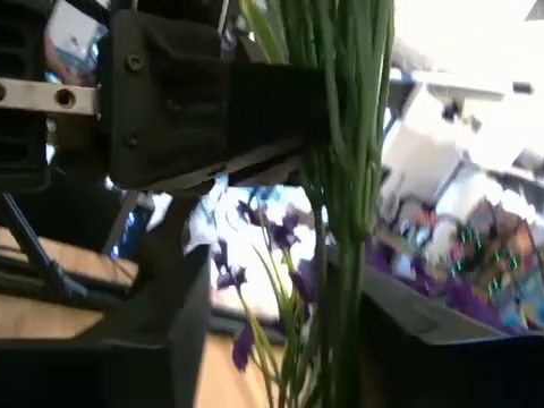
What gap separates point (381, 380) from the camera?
70 millimetres

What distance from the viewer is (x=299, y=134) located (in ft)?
0.317

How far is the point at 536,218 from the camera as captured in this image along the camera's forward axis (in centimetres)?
434.6

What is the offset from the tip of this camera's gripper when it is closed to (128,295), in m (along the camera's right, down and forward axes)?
(-0.255, 0.145, 0.525)

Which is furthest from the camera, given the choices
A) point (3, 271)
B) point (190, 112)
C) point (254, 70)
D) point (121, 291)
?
point (121, 291)

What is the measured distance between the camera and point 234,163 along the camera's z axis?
112 millimetres

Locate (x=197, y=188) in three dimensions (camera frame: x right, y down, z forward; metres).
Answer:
(-0.029, -0.006, 0.140)

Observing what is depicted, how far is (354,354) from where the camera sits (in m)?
0.082

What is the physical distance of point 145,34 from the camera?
0.116 m

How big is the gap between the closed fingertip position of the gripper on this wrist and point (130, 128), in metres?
0.063

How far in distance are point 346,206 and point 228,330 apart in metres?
0.693

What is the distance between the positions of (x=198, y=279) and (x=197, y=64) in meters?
0.069

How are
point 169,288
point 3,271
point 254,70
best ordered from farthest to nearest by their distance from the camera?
point 3,271 > point 254,70 > point 169,288

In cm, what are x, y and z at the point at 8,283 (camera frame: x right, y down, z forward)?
(-38.9, 11.9, 50.7)

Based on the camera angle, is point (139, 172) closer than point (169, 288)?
No

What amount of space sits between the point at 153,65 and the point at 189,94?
0.015m

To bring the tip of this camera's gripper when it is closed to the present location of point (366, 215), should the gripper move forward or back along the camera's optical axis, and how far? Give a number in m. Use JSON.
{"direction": "back", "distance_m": 0.024}

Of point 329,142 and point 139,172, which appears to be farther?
point 139,172

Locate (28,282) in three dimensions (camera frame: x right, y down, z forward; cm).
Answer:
(-37.2, 12.1, 52.8)

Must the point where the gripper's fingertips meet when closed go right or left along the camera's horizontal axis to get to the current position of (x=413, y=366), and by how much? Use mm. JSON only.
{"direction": "right", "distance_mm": 23}

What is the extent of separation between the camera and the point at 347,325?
0.274 ft

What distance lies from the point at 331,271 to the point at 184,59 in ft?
0.261

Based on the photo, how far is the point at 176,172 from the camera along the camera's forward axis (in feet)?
0.404

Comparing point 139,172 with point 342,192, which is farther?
point 139,172

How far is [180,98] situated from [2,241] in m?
0.653

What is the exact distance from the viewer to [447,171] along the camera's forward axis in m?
4.496

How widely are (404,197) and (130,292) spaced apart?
435.5 centimetres
